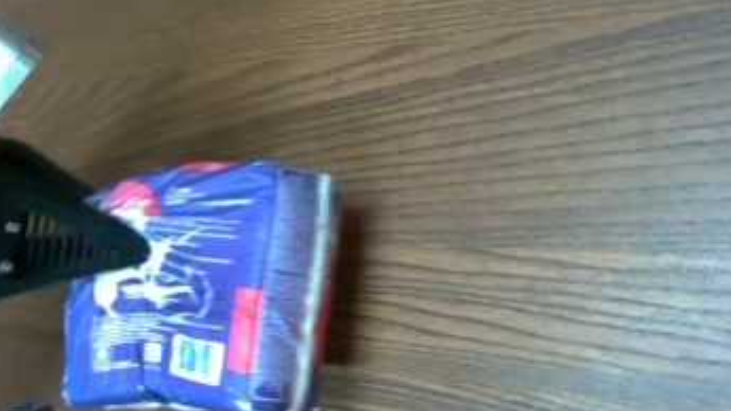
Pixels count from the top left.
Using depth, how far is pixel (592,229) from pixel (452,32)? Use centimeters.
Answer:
Approximately 14.2 centimeters.
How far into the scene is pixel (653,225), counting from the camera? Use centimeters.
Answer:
Estimated at 31.3 centimeters.
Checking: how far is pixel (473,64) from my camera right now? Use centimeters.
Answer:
I'd say 38.0 centimeters.
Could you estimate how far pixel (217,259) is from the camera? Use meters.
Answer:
Somewhere near 0.331 meters.
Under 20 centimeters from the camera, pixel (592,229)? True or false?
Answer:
false
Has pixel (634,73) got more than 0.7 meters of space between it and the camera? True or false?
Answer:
false
